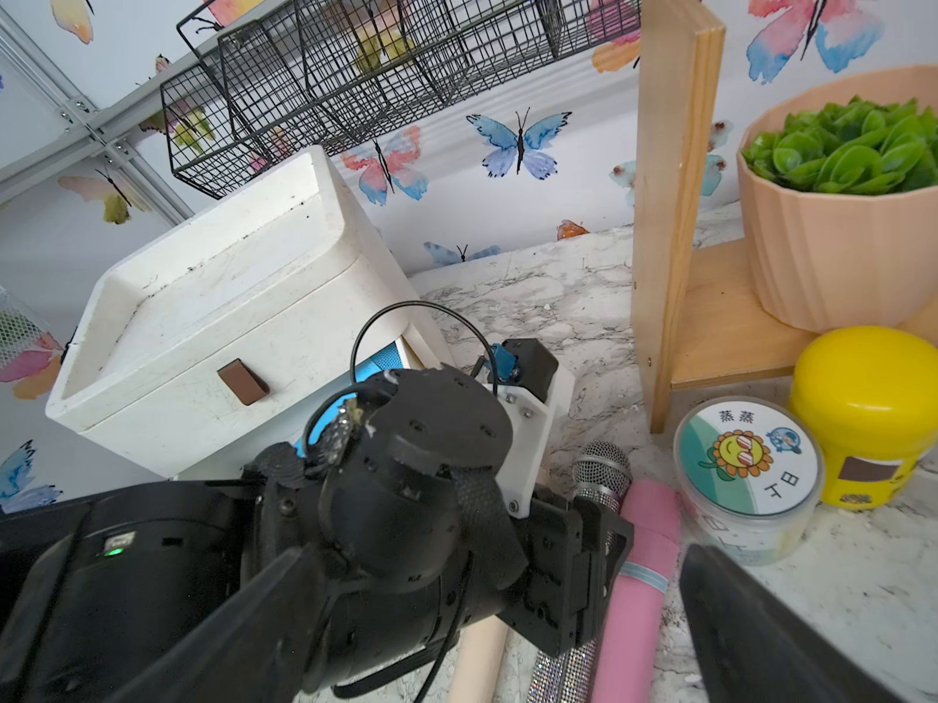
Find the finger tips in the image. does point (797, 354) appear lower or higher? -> higher
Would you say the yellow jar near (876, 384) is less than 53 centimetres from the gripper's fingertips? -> yes
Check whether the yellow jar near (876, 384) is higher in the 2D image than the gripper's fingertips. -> yes
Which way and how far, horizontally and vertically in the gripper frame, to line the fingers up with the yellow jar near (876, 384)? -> right: 22.0 centimetres; down: 3.0 centimetres
